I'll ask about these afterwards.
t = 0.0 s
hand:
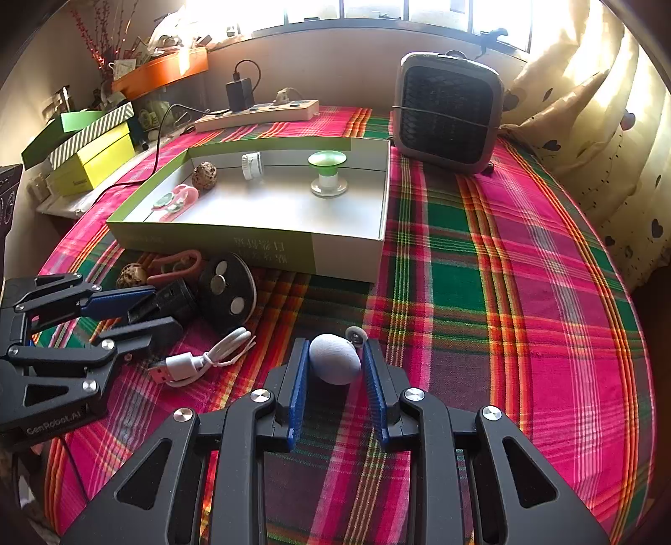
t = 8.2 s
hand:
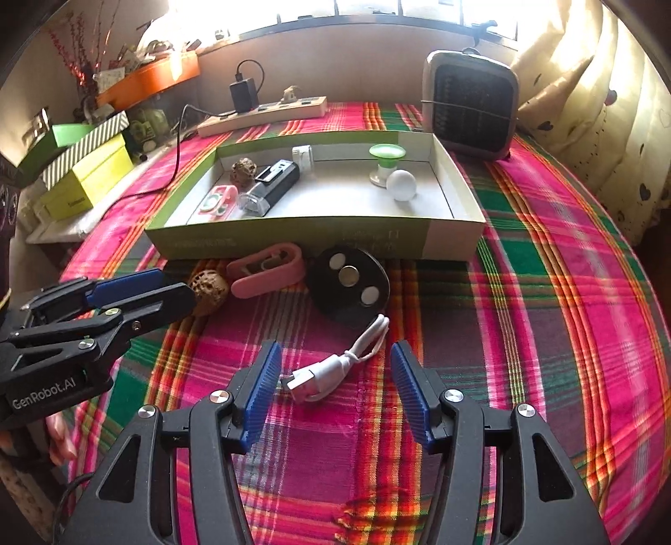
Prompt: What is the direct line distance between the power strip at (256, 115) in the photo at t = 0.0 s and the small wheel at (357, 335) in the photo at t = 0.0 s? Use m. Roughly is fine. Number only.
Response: 0.45

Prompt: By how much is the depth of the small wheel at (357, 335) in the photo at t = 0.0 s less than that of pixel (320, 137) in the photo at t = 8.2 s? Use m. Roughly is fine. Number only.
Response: 0.11

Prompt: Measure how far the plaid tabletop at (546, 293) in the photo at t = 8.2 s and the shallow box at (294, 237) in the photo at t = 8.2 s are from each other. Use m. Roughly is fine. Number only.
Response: 0.18

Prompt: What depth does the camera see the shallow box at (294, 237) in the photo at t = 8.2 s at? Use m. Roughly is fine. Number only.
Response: 0.15

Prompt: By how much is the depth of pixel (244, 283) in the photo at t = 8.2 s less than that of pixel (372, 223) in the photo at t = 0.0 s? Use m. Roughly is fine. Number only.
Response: 0.04

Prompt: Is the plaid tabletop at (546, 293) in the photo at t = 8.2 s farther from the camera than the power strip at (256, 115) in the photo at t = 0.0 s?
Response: no

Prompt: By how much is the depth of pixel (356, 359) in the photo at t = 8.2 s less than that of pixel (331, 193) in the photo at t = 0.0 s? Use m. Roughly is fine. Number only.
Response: 0.09

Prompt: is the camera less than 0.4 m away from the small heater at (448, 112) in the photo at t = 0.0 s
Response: yes

